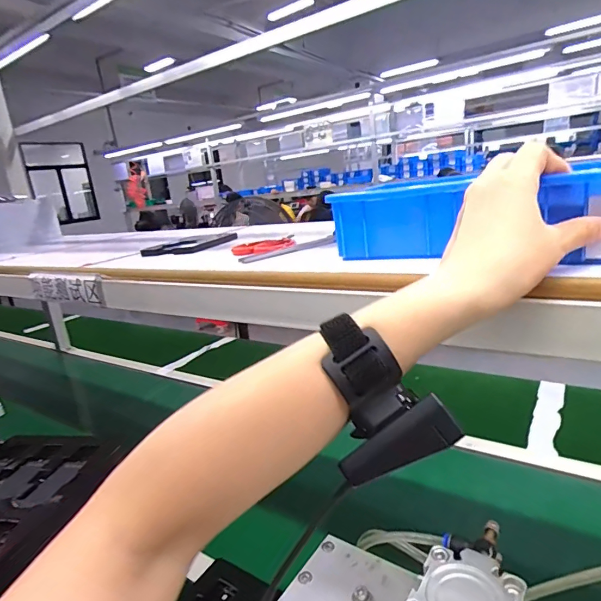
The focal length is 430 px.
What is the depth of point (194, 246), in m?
0.677
